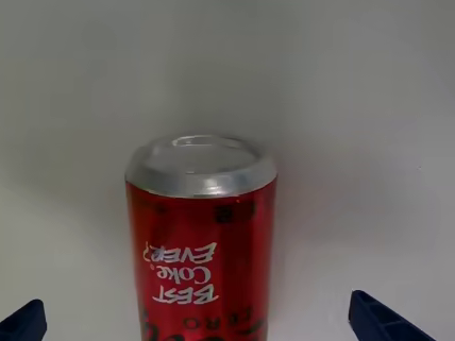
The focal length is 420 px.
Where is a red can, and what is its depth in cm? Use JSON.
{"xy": [201, 276], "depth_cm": 13.6}
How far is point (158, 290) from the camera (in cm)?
14.5
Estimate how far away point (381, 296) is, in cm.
17.5
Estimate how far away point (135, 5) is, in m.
0.16
